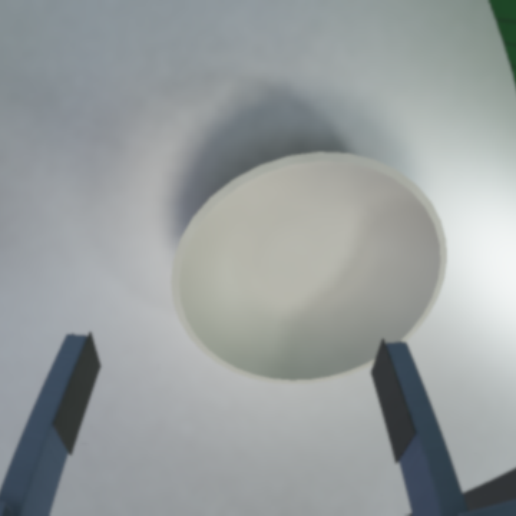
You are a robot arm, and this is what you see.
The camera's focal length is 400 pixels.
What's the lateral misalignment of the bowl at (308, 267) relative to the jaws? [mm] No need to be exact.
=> right: 30
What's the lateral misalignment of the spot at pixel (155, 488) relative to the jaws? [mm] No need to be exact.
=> left: 69
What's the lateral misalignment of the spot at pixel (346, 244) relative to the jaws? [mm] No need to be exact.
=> right: 45
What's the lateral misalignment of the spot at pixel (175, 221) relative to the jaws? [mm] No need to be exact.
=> left: 26
